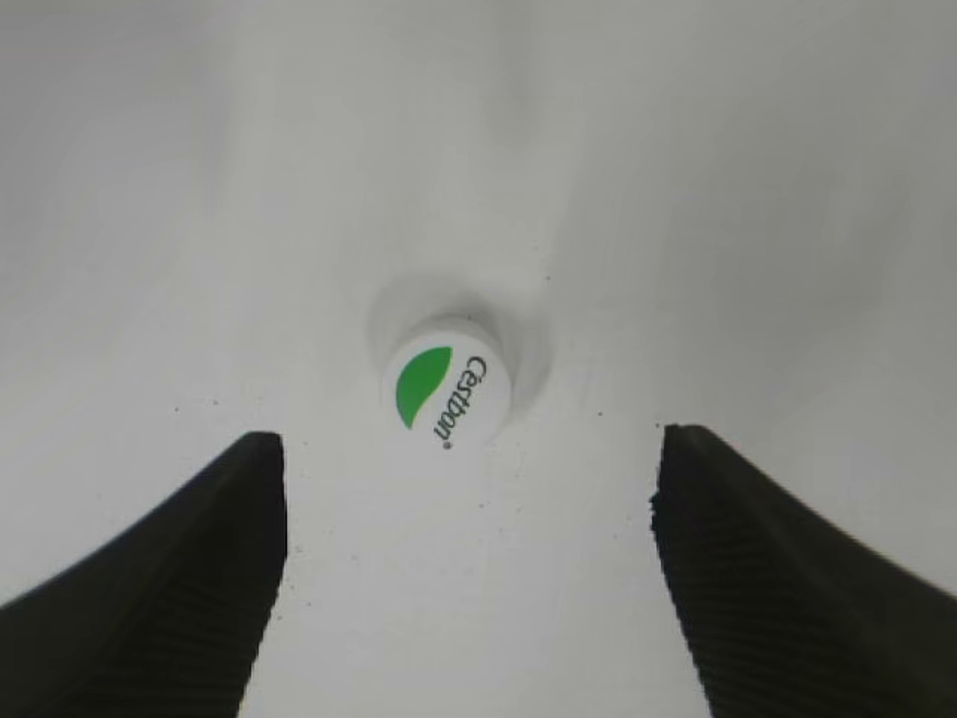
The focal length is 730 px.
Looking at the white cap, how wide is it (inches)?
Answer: 1.1 in
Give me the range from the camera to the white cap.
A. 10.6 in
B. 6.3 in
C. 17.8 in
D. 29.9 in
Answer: B
